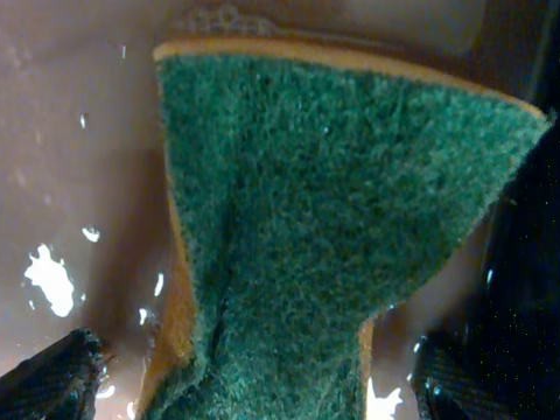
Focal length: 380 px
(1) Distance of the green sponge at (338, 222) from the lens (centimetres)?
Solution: ~7.5 cm
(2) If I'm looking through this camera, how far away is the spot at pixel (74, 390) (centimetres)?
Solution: ~7.9 cm
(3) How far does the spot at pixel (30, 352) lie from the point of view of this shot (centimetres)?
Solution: ~9.9 cm
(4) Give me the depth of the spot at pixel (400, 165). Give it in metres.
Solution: ~0.071 m
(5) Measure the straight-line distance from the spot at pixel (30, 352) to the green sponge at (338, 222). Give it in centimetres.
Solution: ~9.1 cm
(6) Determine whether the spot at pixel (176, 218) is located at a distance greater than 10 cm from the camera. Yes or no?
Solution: No
